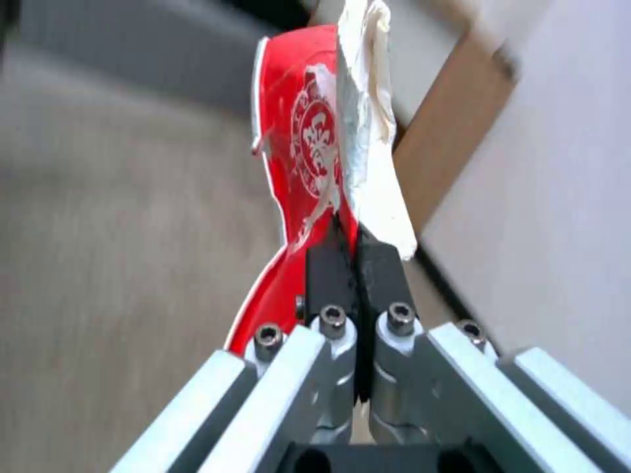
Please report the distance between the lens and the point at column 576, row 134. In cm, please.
70.7 centimeters

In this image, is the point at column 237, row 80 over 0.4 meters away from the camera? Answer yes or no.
yes

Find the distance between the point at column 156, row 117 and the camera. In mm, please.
605 millimeters

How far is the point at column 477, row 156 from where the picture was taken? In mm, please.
847 millimeters

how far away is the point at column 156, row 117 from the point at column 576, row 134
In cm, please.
89.1 centimeters

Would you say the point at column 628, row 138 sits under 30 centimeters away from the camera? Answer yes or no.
no

